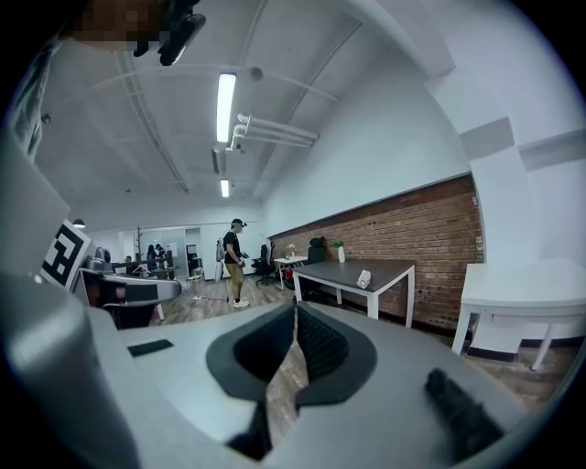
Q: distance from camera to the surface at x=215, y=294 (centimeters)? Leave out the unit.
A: 310
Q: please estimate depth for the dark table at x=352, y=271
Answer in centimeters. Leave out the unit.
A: 121
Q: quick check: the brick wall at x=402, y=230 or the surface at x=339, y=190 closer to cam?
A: brick wall at x=402, y=230
